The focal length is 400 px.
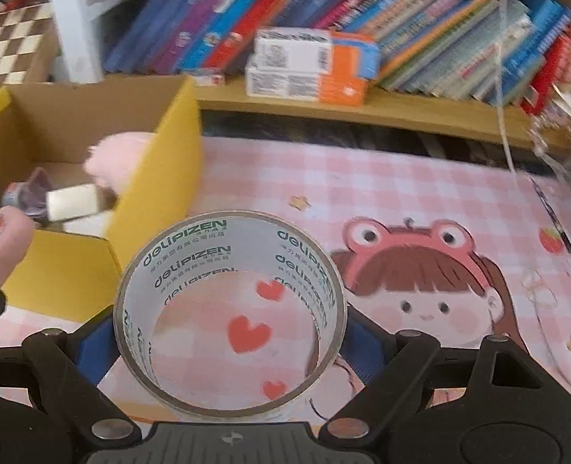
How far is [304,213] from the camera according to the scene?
405 millimetres

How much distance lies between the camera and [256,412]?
106mm

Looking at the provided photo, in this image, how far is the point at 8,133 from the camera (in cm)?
37.9

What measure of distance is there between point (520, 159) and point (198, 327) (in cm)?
55.2

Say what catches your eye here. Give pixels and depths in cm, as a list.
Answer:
- box (162, 160): 30.0 cm

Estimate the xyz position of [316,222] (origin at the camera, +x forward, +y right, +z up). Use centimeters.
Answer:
(39.8, 3.1, 0.9)

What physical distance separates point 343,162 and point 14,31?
48.7cm

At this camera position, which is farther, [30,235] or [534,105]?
[534,105]

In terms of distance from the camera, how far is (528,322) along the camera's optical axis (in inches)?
12.83

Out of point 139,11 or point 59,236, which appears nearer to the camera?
point 59,236

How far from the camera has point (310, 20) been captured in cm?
45.5

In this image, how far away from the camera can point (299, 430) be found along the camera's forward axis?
0.056 m

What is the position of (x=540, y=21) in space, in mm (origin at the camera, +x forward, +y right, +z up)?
(416, 367, 280)

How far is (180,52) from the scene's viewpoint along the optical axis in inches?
19.45

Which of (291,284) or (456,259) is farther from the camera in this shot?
(456,259)

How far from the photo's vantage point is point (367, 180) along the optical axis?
0.446 m

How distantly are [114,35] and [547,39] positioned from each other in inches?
24.32

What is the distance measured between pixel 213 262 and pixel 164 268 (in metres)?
0.024
